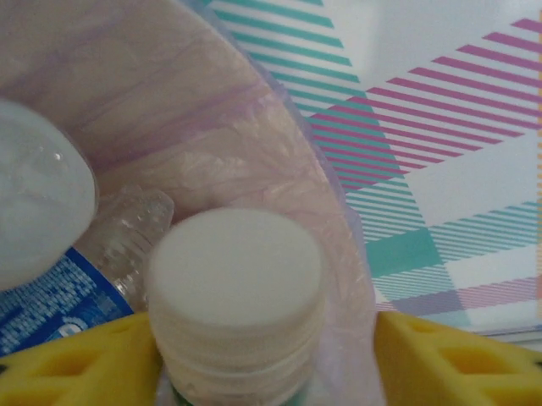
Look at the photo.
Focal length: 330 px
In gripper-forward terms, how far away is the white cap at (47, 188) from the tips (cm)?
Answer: 1.8 centimeters.
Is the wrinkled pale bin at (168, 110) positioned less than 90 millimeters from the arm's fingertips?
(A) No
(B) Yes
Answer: A
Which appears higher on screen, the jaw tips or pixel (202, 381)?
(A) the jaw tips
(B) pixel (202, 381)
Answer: A
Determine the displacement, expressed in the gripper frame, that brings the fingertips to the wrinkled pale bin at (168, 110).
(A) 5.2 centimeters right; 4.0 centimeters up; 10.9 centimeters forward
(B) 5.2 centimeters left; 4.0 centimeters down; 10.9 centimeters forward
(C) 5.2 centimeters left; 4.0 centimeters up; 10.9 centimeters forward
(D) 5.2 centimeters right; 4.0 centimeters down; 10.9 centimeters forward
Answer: C
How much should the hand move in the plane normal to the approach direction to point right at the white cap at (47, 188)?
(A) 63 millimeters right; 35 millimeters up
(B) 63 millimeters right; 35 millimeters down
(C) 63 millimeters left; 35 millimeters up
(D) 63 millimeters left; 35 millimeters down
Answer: C
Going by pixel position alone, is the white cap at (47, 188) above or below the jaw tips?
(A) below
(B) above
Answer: B
